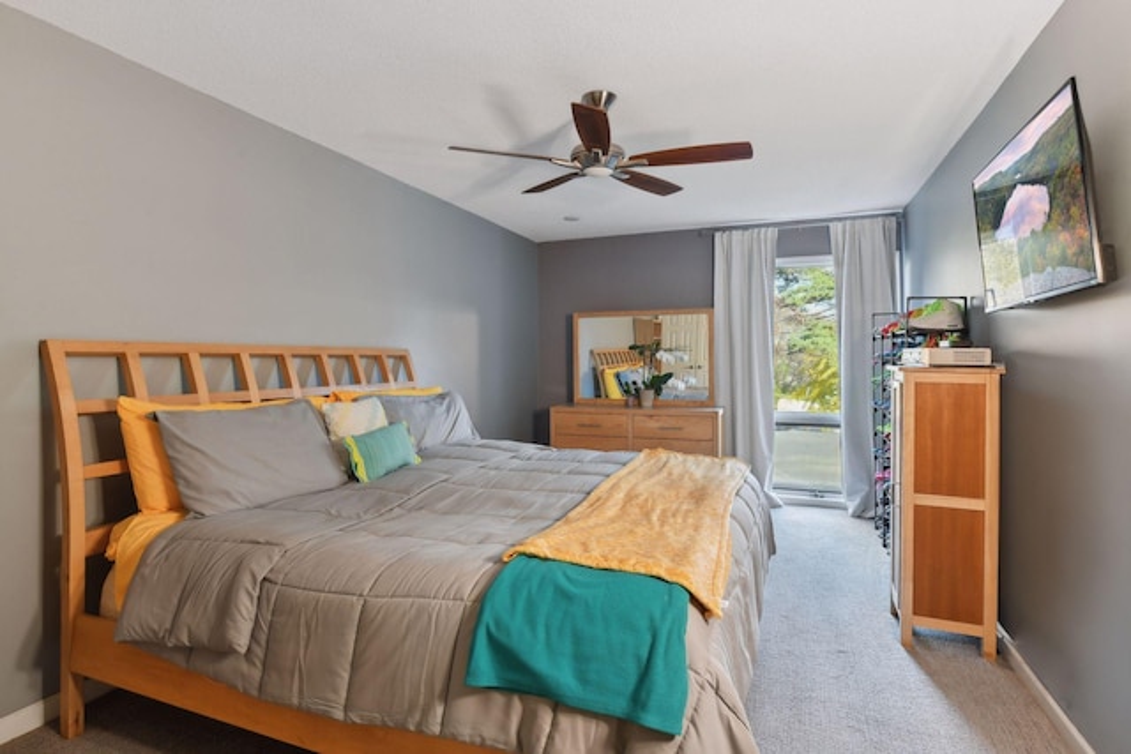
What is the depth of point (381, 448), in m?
2.593
